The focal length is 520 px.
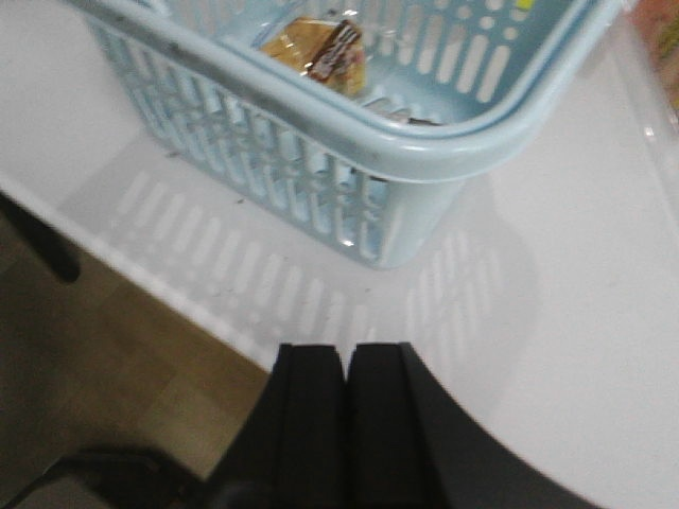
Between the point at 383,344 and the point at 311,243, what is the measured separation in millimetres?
287

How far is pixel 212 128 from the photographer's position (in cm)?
33.5

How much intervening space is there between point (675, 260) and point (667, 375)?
0.304 feet

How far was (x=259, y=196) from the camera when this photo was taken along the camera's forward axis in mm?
392

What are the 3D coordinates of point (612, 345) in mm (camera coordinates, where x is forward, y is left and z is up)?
(364, -191, -71)

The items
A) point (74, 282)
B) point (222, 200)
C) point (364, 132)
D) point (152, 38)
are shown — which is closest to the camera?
point (364, 132)

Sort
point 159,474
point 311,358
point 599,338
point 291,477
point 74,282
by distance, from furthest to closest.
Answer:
1. point 74,282
2. point 159,474
3. point 599,338
4. point 311,358
5. point 291,477

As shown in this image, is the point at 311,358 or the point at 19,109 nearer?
the point at 311,358

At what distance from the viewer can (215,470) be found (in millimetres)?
75

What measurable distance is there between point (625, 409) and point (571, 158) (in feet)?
0.669

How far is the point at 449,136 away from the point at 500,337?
202mm

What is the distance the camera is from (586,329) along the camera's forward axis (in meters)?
0.369

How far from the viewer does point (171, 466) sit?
1.086m

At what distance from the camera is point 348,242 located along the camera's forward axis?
36.9cm

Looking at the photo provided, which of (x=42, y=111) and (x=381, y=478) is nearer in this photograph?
(x=381, y=478)

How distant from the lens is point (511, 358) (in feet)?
1.178

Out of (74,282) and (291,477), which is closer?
(291,477)

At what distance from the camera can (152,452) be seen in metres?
1.098

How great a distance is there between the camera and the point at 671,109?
45.3 cm

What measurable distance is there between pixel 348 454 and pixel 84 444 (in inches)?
47.66

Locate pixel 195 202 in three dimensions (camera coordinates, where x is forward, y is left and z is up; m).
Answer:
(0.417, 0.112, 0.032)

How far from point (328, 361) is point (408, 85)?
15.44 inches

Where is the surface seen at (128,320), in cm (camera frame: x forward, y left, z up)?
(122.4, 48.2, -18.3)
